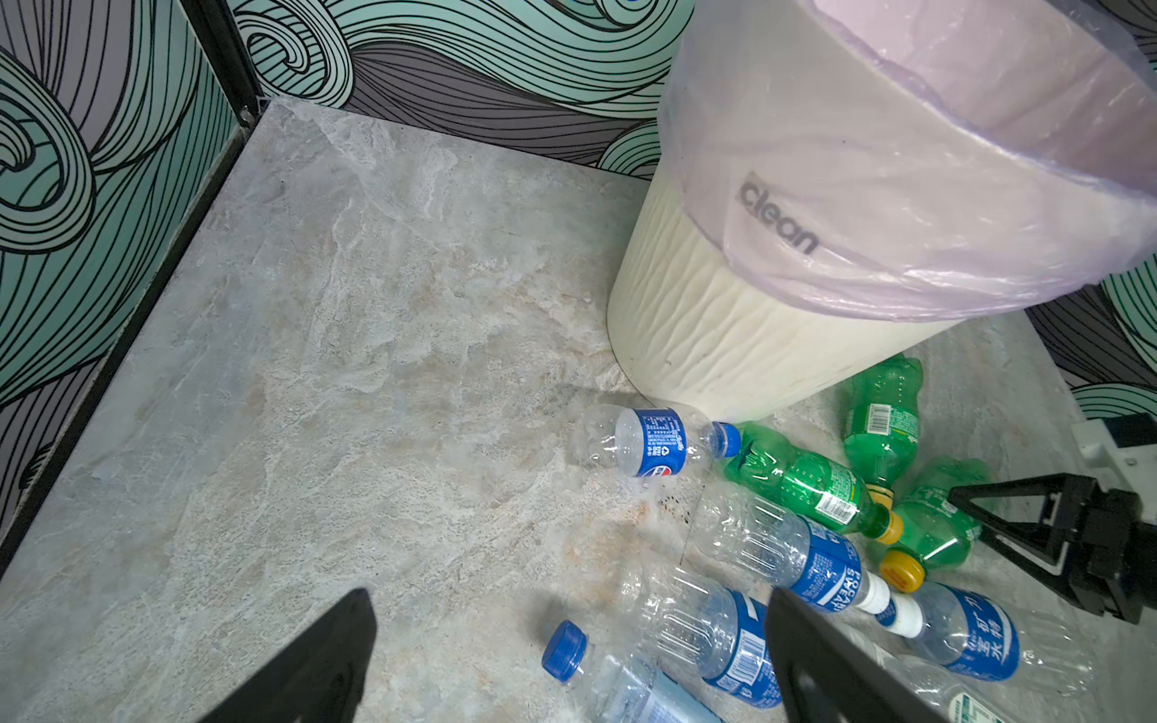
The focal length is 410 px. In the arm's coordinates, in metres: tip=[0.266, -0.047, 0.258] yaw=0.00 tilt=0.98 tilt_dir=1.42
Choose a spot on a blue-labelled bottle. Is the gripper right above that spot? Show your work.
Blue-labelled bottle: pixel (620, 688)
Going straight down, the gripper lands at: (496, 609)
Error right in the image: about 0.083 m
Error up in the image: about -0.046 m
Image right, in the arm's axes = (cos(yaw), sin(yaw)) = (cos(0.00), sin(0.00)) = (1.000, 0.000)
Image up, in the arm's axes = (-sin(yaw), cos(yaw)) = (0.000, 1.000)
Move = error right * image right + error up * image up = 0.083 * (1.000, 0.000) + (-0.046) * (0.000, 1.000) = (0.083, -0.046) m
Goal = tip + move = (0.266, -0.047) + (0.083, -0.046) = (0.349, -0.093) m
Length of the move = sqrt(0.083^2 + (-0.046)^2) = 0.095 m
Lined up (within 0.02 m)? 0.095 >= 0.02, so no
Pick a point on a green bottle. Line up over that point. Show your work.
Green bottle: pixel (785, 473)
Going straight down, the gripper lands at: (496, 609)
Error right in the image: about 0.244 m
Error up in the image: about 0.095 m
Image right, in the arm's axes = (cos(yaw), sin(yaw)) = (cos(0.00), sin(0.00)) = (1.000, 0.000)
Image up, in the arm's axes = (-sin(yaw), cos(yaw)) = (0.000, 1.000)
Move = error right * image right + error up * image up = 0.244 * (1.000, 0.000) + 0.095 * (0.000, 1.000) = (0.244, 0.095) m
Goal = tip + move = (0.266, -0.047) + (0.244, 0.095) = (0.510, 0.048) m
Length of the move = sqrt(0.244^2 + 0.095^2) = 0.262 m
Already lined up (within 0.02 m)? 0.262 >= 0.02, so no
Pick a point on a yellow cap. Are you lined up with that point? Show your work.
Yellow cap: pixel (901, 568)
Going straight down, the gripper lands at: (496, 609)
Error right in the image: about 0.350 m
Error up in the image: about 0.024 m
Image right, in the arm's axes = (cos(yaw), sin(yaw)) = (cos(0.00), sin(0.00)) = (1.000, 0.000)
Image up, in the arm's axes = (-sin(yaw), cos(yaw)) = (0.000, 1.000)
Move = error right * image right + error up * image up = 0.350 * (1.000, 0.000) + 0.024 * (0.000, 1.000) = (0.350, 0.024) m
Goal = tip + move = (0.266, -0.047) + (0.350, 0.024) = (0.616, -0.023) m
Length of the move = sqrt(0.350^2 + 0.024^2) = 0.351 m
Lined up (within 0.02 m)? 0.351 >= 0.02, so no
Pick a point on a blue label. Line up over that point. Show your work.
Blue label: pixel (664, 435)
Going straight down, the gripper lands at: (496, 609)
Error right in the image: about 0.128 m
Error up in the image: about 0.118 m
Image right, in the arm's axes = (cos(yaw), sin(yaw)) = (cos(0.00), sin(0.00)) = (1.000, 0.000)
Image up, in the arm's axes = (-sin(yaw), cos(yaw)) = (0.000, 1.000)
Move = error right * image right + error up * image up = 0.128 * (1.000, 0.000) + 0.118 * (0.000, 1.000) = (0.128, 0.118) m
Goal = tip + move = (0.266, -0.047) + (0.128, 0.118) = (0.394, 0.071) m
Length of the move = sqrt(0.128^2 + 0.118^2) = 0.174 m
Already lined up (within 0.02 m)? 0.174 >= 0.02, so no
